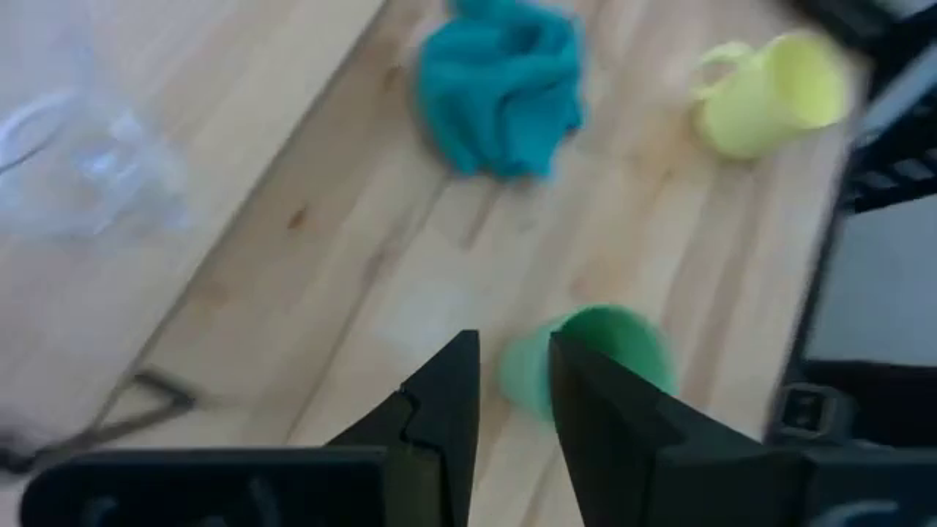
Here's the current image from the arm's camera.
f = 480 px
<question>Where does the yellow mug lie, in cm, relative to the point between the gripper's closed fingertips? Use camera axes x right, y down, z forward.</question>
<answer>24.1, -15.2, 27.1</answer>
<question>Measured from the gripper fingertips, where does the green cup sit? Use cm and the camera axes x right, y down, z forward, and give x, y, z.</question>
<answer>7.8, 2.1, 18.9</answer>
